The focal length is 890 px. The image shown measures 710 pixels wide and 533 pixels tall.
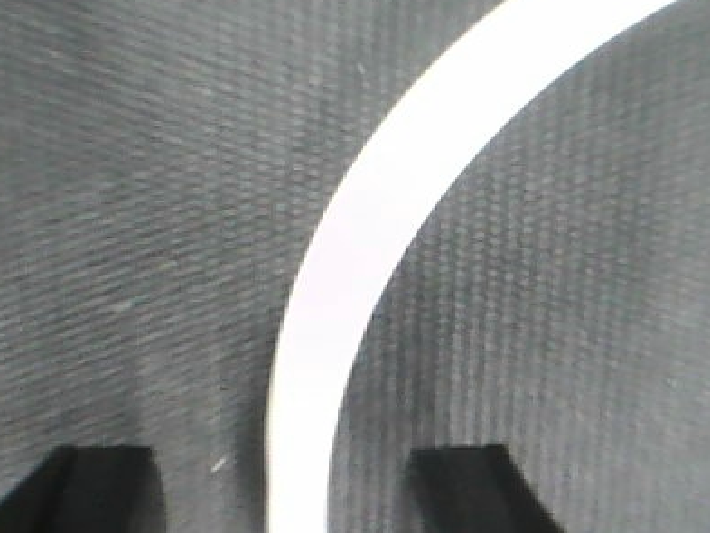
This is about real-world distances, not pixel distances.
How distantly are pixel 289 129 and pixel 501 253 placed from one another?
3.4 centimetres

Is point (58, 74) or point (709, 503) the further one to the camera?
point (709, 503)

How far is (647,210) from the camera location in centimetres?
12.8

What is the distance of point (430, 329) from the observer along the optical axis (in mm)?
128

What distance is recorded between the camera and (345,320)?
0.353 feet

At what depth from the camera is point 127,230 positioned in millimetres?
117

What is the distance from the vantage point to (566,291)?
12.9cm

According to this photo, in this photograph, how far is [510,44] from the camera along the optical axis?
0.346 ft

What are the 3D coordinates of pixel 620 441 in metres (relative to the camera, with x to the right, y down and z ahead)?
(0.039, 0.026, 0.136)

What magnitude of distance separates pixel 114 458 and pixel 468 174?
6.0 centimetres

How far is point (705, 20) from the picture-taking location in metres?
0.122

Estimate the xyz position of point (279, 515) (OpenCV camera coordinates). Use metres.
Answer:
(-0.010, 0.032, 0.115)

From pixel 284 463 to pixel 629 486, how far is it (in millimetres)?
56

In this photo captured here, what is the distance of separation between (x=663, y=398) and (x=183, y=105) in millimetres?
81

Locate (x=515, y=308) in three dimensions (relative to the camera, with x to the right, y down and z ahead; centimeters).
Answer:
(2.3, 0.6, 12.9)

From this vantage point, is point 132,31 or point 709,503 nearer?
point 132,31

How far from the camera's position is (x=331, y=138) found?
119mm

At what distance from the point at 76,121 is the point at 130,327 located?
29mm

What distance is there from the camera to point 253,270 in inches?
4.80

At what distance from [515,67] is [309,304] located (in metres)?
0.036
